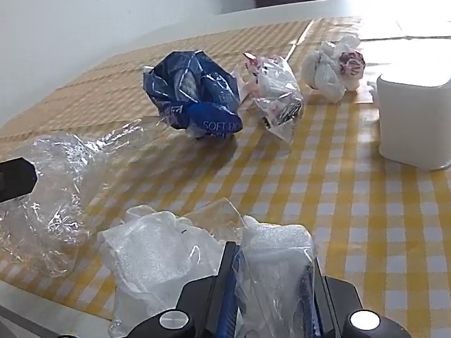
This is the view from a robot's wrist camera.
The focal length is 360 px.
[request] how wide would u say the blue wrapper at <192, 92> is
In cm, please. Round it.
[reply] Approx. 7 cm.
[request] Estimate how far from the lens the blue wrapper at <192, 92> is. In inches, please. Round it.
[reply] Approx. 11 in.
